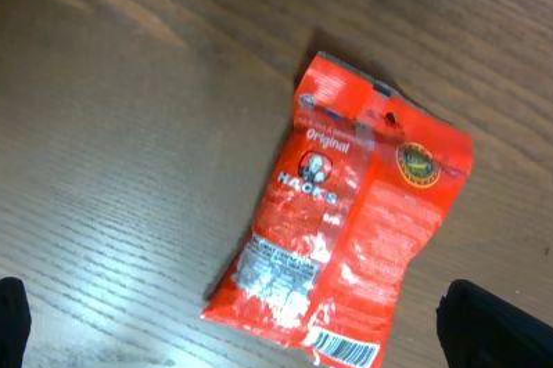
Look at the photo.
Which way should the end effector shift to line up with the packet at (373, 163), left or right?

Right

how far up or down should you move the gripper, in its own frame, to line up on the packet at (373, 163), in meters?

Down 0.044 meters

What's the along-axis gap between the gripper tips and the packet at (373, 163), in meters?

0.144 meters

